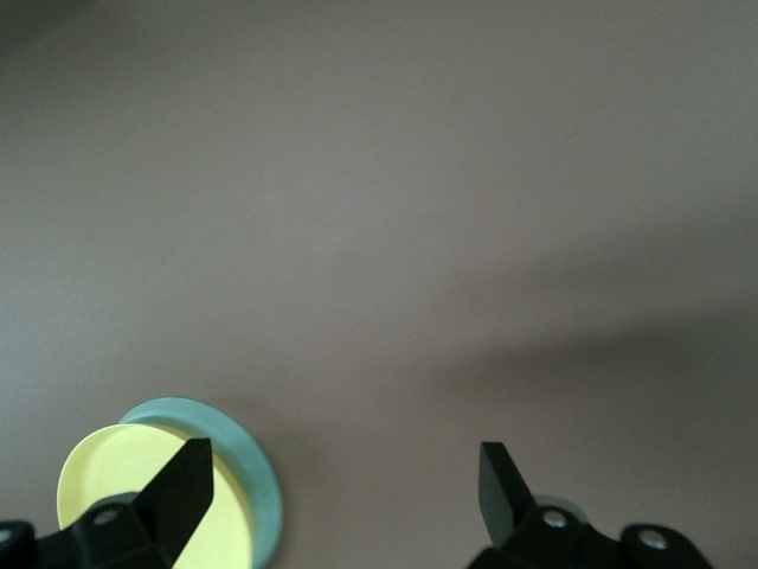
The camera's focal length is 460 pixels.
**Where does the yellow plate at <120, 456> lie vertically with respect to the gripper's line of approach, according to the wrist camera?**
98 mm down

**How far must I translate sideways so my jaws align with the yellow plate at <120, 456>?**
195 mm to the left

**Distance the end effector must still advance to draw even with the yellow plate at <120, 456>?**
approximately 188 mm

